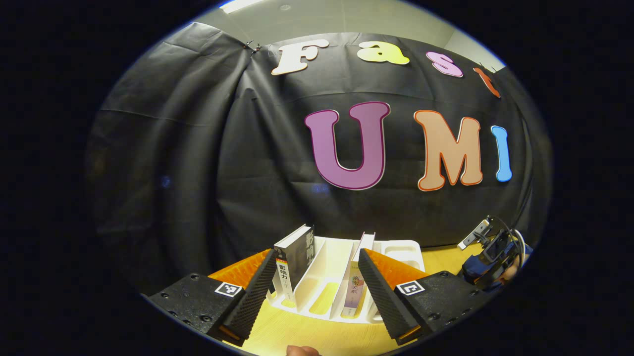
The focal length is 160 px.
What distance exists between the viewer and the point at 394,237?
542mm

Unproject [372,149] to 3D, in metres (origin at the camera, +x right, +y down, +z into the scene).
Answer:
(0.171, -0.109, 0.450)

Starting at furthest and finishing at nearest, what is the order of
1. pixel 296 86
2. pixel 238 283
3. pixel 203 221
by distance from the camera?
pixel 296 86 → pixel 203 221 → pixel 238 283

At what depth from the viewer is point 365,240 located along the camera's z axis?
12.61 inches

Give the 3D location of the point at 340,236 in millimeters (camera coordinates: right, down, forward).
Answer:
(99, 263, 617)

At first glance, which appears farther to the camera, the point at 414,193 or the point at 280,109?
the point at 280,109

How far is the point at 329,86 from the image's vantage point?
1.777 feet

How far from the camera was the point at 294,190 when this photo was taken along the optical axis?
632mm

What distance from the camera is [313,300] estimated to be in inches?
12.37

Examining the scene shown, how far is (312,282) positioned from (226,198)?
0.457m

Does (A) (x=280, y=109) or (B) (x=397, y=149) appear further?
(A) (x=280, y=109)

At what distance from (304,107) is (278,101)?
0.455ft

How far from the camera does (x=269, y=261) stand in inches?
4.65

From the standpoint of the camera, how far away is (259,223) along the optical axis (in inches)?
23.60

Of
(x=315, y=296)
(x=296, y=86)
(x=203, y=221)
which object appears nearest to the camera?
(x=315, y=296)

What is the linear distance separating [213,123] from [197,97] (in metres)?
0.183

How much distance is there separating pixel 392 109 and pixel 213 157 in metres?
0.695

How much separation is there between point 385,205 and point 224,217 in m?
0.612

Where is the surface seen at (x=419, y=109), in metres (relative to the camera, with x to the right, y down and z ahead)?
(0.381, -0.300, 0.439)

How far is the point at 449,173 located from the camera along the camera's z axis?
0.413 meters

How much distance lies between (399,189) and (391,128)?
24.2 cm

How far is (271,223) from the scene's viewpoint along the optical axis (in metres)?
0.623

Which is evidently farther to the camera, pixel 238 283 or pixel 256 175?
pixel 256 175
